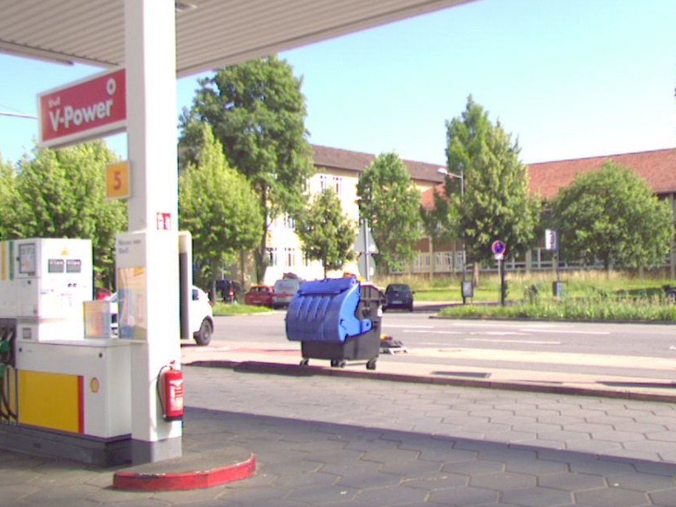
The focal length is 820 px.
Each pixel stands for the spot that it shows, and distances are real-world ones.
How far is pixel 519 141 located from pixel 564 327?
14510 millimetres

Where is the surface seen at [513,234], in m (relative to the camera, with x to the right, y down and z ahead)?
(8.23, -0.86, 37.65)

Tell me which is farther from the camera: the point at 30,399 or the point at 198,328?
the point at 30,399

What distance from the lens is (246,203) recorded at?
133 feet

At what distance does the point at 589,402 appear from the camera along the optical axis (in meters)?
9.55

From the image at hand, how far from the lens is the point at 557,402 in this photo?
9.56m

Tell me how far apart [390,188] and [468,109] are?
14.9 metres

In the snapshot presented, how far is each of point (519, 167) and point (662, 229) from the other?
869 inches

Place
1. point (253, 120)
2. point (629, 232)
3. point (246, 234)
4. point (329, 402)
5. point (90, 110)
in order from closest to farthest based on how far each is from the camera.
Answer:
point (90, 110) < point (329, 402) < point (246, 234) < point (629, 232) < point (253, 120)

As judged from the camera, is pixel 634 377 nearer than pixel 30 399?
No

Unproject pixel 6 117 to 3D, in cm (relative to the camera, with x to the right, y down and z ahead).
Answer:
(-1064, -428, 2793)

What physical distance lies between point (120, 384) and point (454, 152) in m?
55.0

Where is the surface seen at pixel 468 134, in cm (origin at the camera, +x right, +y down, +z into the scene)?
(1002, -879, 6168)

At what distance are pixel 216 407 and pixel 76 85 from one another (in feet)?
14.8

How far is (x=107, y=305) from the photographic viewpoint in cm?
740

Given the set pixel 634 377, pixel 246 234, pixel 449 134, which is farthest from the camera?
pixel 449 134

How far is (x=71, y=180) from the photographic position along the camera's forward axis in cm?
3583

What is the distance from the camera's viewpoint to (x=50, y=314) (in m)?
7.79

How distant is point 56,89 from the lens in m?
7.84

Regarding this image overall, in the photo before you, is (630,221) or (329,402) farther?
(630,221)

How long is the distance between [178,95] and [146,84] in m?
0.28

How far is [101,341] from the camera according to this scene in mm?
7461

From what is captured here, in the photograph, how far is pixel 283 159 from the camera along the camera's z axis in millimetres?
69643
